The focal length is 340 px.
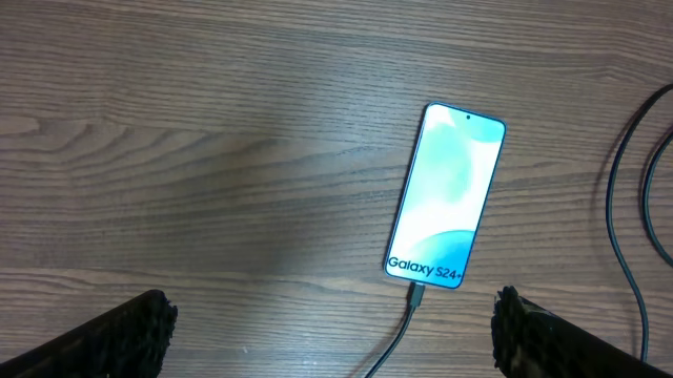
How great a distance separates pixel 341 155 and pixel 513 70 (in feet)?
0.569

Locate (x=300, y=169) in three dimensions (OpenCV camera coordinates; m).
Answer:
(-0.033, -0.017, 0.296)

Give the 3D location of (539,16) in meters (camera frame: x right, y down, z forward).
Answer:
(0.180, -0.155, 0.301)

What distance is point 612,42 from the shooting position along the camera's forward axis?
31.1 centimetres

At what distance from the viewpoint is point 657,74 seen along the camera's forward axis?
1.045 feet

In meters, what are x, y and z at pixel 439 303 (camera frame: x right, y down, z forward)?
(0.096, 0.109, 0.324)

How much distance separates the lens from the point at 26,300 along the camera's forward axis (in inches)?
11.29

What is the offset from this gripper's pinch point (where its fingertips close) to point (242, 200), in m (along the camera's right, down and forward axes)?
(-0.081, -0.025, 0.199)

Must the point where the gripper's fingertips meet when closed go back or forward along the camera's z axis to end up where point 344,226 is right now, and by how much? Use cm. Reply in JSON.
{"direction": "forward", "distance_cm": 21.1}

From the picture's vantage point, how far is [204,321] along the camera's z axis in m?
0.304

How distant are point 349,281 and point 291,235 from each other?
68 millimetres

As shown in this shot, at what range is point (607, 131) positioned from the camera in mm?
321

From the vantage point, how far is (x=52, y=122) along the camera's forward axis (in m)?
0.272

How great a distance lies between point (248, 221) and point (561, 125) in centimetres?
29.9

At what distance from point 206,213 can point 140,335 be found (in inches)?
8.71

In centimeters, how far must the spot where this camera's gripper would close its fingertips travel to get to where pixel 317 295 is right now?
22.6

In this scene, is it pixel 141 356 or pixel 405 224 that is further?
pixel 405 224

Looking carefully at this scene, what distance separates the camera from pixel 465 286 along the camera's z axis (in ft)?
1.065

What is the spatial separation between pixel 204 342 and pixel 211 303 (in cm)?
3.8

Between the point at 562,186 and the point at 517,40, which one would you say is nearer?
the point at 517,40

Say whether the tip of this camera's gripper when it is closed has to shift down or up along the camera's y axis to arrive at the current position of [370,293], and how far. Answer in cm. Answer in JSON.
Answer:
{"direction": "down", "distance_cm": 6.3}

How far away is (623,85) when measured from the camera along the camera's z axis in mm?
317

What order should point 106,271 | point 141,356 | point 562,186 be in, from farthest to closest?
point 562,186
point 106,271
point 141,356

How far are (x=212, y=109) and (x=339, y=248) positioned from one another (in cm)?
16.1

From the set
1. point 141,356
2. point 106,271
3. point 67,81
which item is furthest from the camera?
point 106,271

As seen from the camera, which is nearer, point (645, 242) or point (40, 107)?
point (40, 107)

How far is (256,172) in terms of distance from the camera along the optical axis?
0.961 ft
